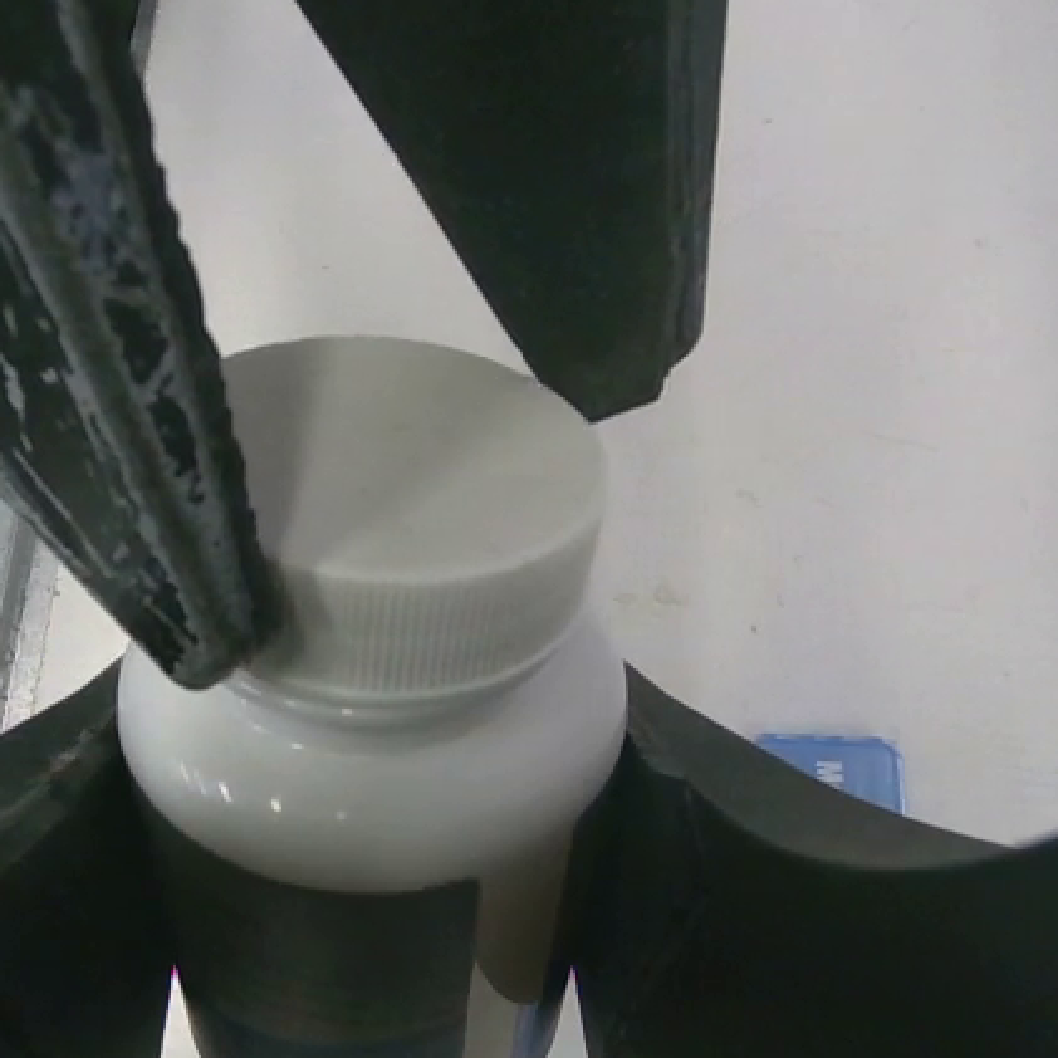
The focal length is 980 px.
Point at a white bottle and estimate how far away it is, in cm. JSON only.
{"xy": [368, 805], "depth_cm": 8.2}
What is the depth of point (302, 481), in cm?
8.1
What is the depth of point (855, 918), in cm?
5.3
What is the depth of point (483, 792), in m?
0.084
